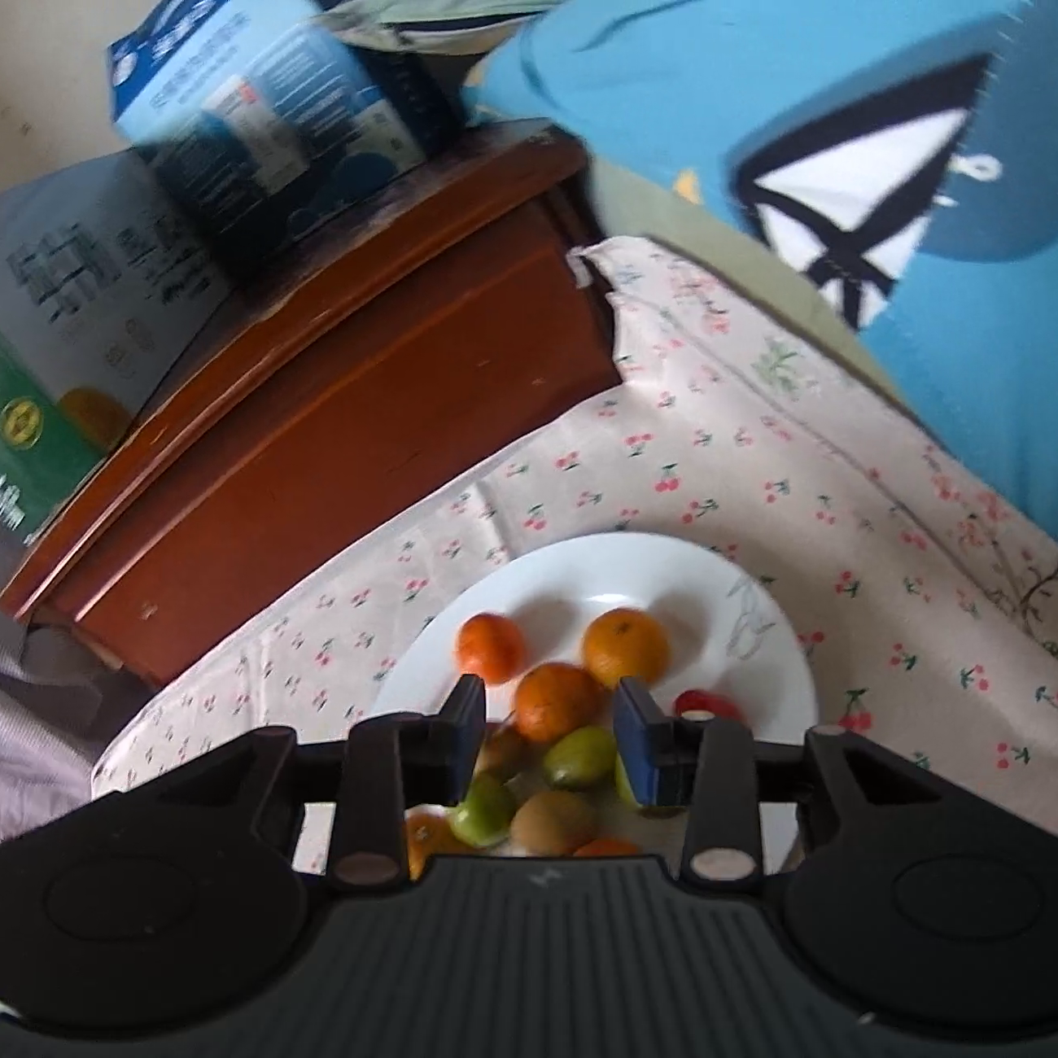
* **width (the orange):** 35 millimetres.
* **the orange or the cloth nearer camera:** The cloth.
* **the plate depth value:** 240 millimetres.
